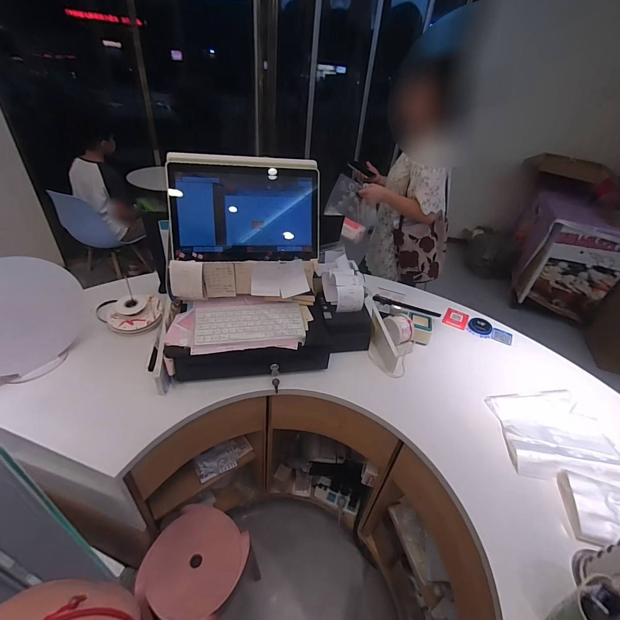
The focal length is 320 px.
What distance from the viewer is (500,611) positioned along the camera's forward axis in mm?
534

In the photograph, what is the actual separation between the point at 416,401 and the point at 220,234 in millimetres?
697

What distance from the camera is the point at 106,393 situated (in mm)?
1109

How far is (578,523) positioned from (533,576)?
0.141 meters

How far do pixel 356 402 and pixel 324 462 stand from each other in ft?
1.854

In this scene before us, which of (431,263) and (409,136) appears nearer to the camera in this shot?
(409,136)

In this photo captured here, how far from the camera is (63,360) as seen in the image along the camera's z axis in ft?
3.164

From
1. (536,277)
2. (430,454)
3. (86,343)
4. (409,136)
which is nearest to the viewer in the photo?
(430,454)

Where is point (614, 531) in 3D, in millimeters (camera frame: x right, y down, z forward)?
(567, 412, 602)

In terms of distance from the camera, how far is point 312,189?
0.862 metres

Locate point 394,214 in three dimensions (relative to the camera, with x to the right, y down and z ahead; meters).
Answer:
(0.399, -0.450, 1.528)

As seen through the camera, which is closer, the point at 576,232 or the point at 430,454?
the point at 430,454

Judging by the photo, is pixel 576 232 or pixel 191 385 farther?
pixel 576 232

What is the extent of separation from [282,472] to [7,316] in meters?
1.056

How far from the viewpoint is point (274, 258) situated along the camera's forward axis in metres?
0.889

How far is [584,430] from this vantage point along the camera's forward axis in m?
0.820

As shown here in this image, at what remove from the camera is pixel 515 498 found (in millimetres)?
690

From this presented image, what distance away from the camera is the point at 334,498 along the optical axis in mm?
1276

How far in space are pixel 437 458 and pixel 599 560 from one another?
29.4cm

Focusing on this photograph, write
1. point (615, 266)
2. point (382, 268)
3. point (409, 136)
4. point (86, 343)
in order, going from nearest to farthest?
point (86, 343), point (409, 136), point (382, 268), point (615, 266)

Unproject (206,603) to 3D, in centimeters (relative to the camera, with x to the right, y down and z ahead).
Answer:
(-24.7, 70.4, 77.5)

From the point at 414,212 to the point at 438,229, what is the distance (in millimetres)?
148

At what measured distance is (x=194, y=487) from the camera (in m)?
1.074
